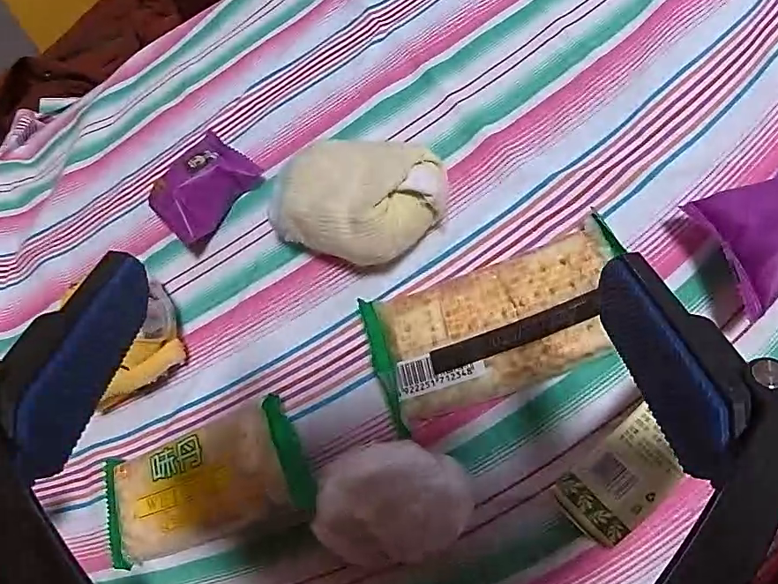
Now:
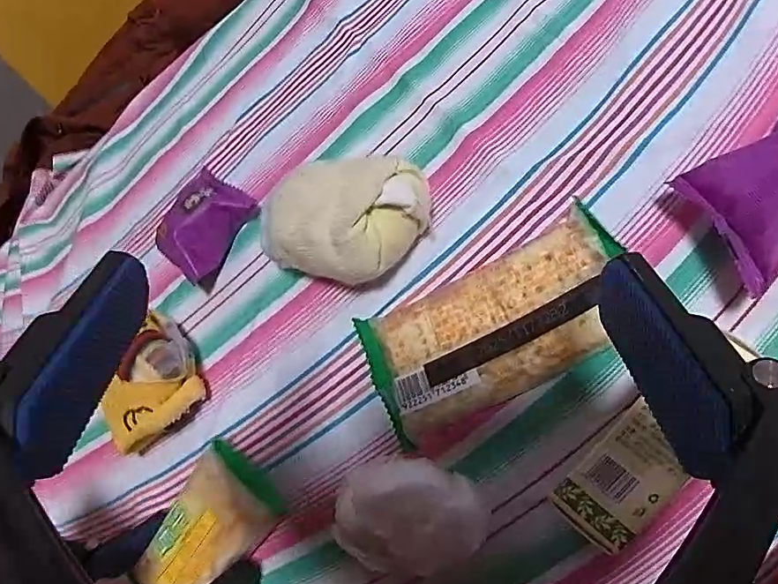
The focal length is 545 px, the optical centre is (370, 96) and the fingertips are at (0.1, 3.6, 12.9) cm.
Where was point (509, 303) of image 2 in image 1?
[521, 301]
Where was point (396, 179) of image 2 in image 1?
[421, 167]
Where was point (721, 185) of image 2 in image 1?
[730, 214]
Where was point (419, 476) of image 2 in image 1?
[410, 462]
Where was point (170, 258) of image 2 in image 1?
[163, 216]
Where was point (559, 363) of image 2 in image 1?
[564, 362]
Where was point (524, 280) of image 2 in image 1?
[538, 280]
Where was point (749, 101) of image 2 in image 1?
[758, 145]
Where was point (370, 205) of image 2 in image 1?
[392, 189]
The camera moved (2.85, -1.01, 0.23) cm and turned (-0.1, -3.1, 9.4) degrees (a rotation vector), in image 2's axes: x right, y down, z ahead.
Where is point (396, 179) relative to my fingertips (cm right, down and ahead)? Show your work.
Same point in image 1: (421, 167)
Lens distortion: small
Without the rotation = (421, 167) rotated by (0.1, 3.1, -9.4) degrees = (462, 155)
Shift in x = 462 - 396 = 66 px
Pixels from centre = 462 - 370 = 92 px
Depth = (focal length * move right - pixels from centre * move ahead) / shift = (545 * 2.85 - 92 * 0.23) / 66 = (1553.25 - 21.16) / 66 = 1532.09 / 66 = 23.2 cm
Right of the camera = (x - centre x) * depth / focal length = (396 - 370) * 23.2 / 545 = 1.1 cm
Down from the camera = (y - centre y) * depth / focal length = (179 - 96) * 23.2 / 545 = 3.5 cm
From the fingertips = (right, down, depth) - fingertips = (1.1, 3.5, 23.2) - (0.1, 3.6, 12.9) = (1.0, -0.1, 10.3) cm
Between the fingers? no
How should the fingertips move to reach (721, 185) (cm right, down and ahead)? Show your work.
Same point in image 1: (730, 214)
Lens distortion: too large to triangulate
Depth: about 16.1 cm
Right of the camera: about 12.4 cm
Down from the camera: about 3.2 cm
From the fingertips = (right, down, depth) - fingertips = (12.4, 3.2, 16.1) - (0.1, 3.6, 12.9) = (12.3, -0.4, 3.2) cm
Between the fingers? no
